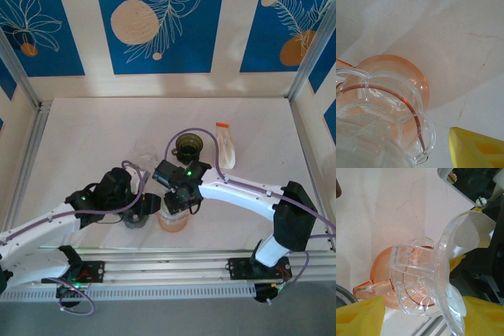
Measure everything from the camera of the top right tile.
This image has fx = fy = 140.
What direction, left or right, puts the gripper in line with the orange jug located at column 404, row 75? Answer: left
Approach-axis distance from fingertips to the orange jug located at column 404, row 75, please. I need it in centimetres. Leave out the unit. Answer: 9.6
